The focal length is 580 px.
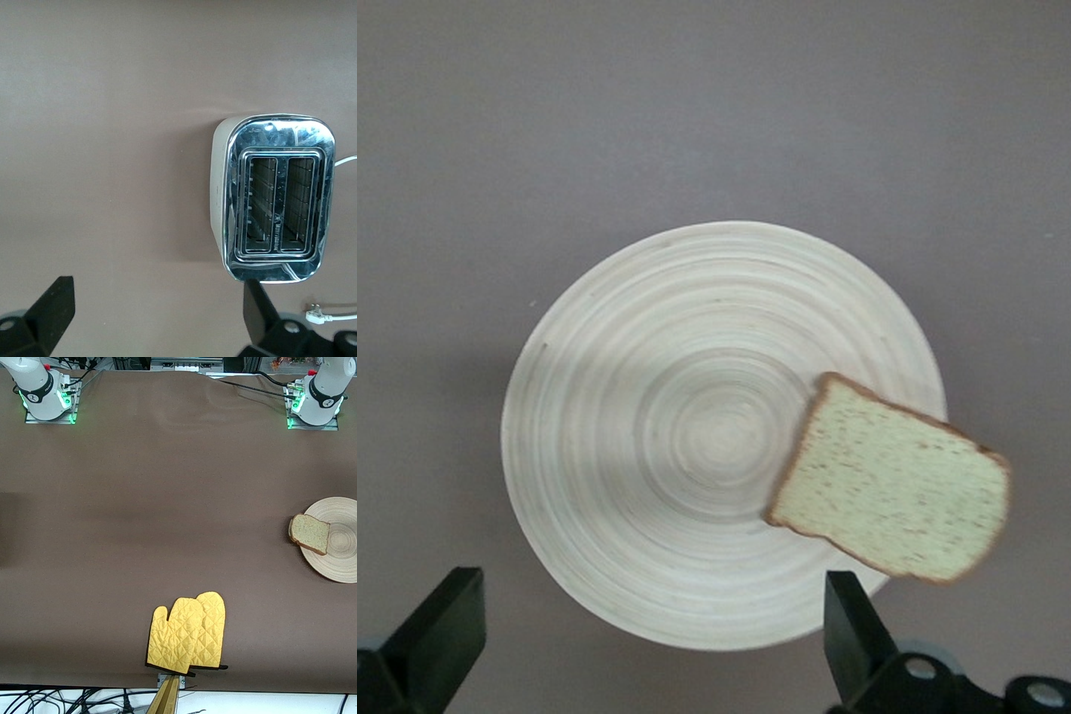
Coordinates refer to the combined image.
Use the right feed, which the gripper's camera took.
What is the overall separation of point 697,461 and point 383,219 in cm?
27.5

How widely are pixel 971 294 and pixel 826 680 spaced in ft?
1.07

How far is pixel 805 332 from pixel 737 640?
22.8cm

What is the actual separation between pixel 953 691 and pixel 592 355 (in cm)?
31.7

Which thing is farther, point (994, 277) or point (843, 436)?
point (994, 277)

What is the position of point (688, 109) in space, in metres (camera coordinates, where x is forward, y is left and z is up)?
(0.390, 0.018, 0.167)

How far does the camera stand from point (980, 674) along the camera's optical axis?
476mm

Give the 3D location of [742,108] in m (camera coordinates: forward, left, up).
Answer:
(0.393, -0.019, 0.169)

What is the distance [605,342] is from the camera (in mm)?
385

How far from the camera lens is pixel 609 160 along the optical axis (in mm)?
391

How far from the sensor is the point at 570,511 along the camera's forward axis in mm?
399

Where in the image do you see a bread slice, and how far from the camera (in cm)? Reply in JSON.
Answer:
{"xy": [894, 500], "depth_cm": 39.1}

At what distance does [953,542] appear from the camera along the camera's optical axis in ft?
1.26

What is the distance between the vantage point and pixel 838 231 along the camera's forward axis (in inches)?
16.26

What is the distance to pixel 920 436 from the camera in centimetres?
38.4

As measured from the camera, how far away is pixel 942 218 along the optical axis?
0.42 meters
